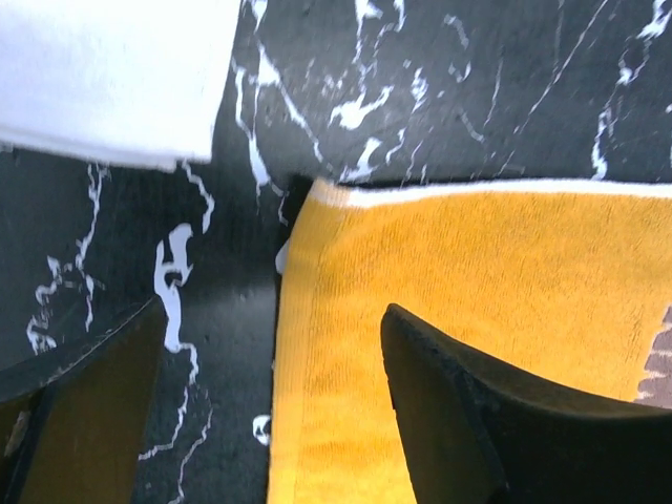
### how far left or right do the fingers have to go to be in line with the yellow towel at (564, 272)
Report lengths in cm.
Right 13.0 cm.

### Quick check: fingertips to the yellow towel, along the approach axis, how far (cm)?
~4.3 cm.

